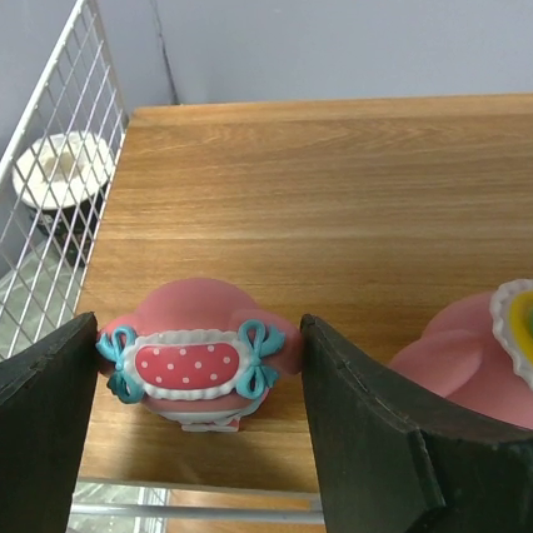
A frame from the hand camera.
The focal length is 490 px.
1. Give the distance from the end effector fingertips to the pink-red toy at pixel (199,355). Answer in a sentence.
Measured from the fingertips, the pink-red toy at pixel (199,355) is 3.3 cm away.
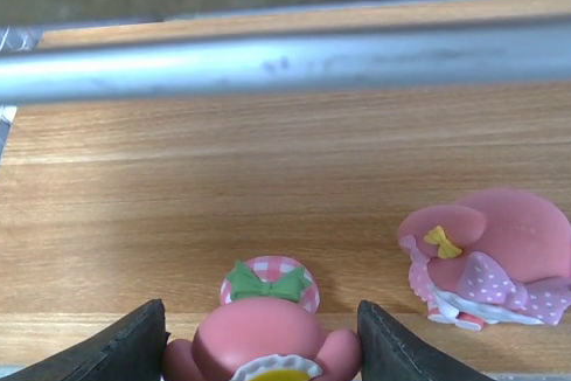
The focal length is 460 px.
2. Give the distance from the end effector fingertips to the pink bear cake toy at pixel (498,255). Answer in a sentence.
Measured from the fingertips, the pink bear cake toy at pixel (498,255) is 7.2 cm away.
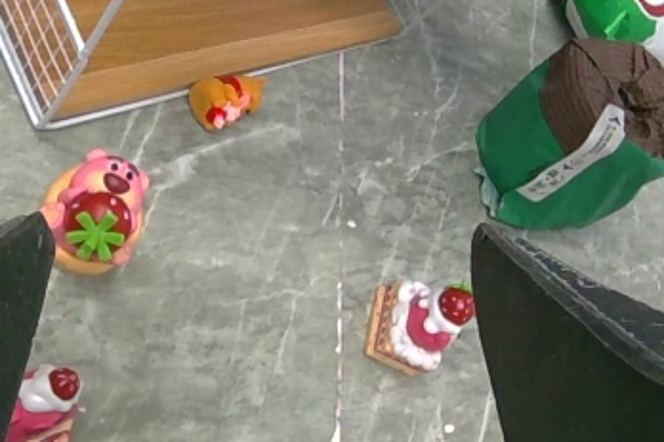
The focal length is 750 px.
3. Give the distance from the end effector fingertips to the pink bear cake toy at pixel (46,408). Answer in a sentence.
Measured from the fingertips, the pink bear cake toy at pixel (46,408) is 19.3 cm away.
